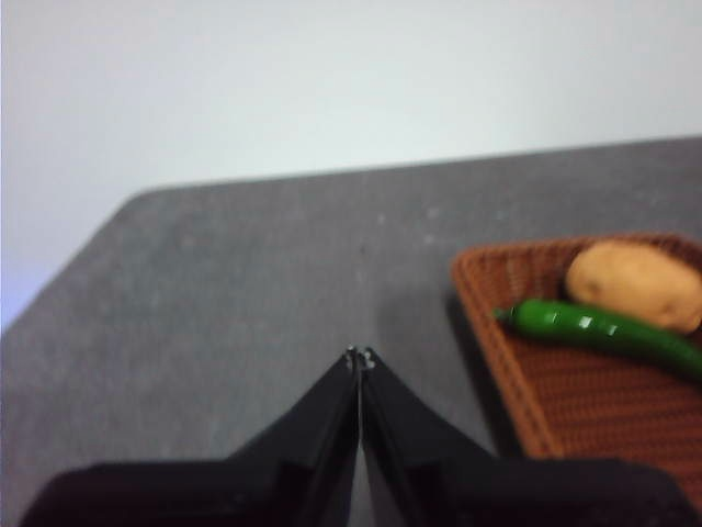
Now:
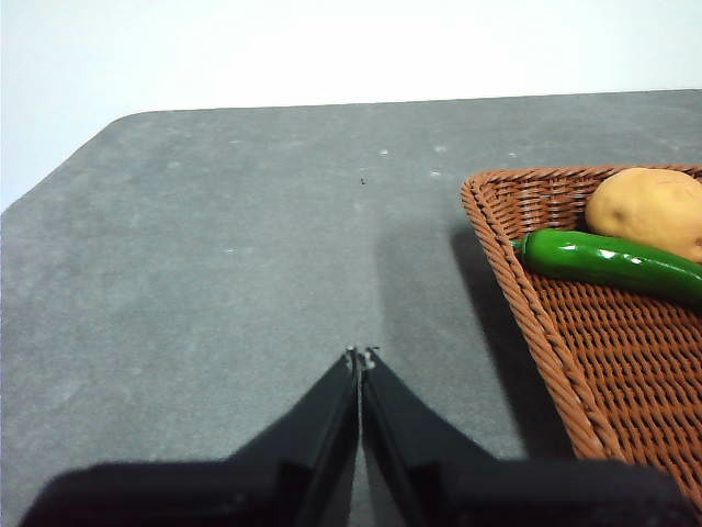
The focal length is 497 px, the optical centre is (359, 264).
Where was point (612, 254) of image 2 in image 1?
[587, 323]
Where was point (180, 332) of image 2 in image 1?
[202, 411]
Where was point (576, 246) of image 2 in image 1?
[555, 316]
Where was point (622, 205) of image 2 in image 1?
[595, 279]
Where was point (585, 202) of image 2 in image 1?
[563, 274]
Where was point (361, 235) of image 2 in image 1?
[363, 306]
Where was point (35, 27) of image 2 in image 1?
[55, 117]
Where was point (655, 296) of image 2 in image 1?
[632, 358]
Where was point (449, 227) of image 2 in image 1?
[444, 293]
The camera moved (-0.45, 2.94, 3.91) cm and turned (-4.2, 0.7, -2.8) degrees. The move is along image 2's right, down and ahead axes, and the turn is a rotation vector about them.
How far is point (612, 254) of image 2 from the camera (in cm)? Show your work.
In image 1: (587, 323)
Lens distortion: small
Corrected for the turn = (587, 323) rotated by (4.2, -0.7, 2.8) degrees = (576, 297)
Disparity in y = 297 - 254 = 43 px
Pixels from centre = 297 - 264 = 33 px
Depth = (focal length × move down - pixels from centre × move ahead) / disparity = (497 × 2.94 - 33 × 3.91) / 43 = (1461.18 - 129.03) / 43 = 1332.15 / 43 = 31.0 cm
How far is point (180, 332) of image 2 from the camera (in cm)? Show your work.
In image 1: (202, 411)
Lens distortion: small
Corrected for the turn = (202, 411) rotated by (4.2, -0.7, 2.8) degrees = (192, 365)
Disparity in y = 365 - 332 = 33 px
Pixels from centre = 365 - 264 = 101 px
Depth = (focal length × move down - pixels from centre × move ahead) / disparity = (497 × 2.94 - 101 × 3.91) / 33 = (1461.18 - 394.91) / 33 = 1066.27 / 33 = 32.3 cm
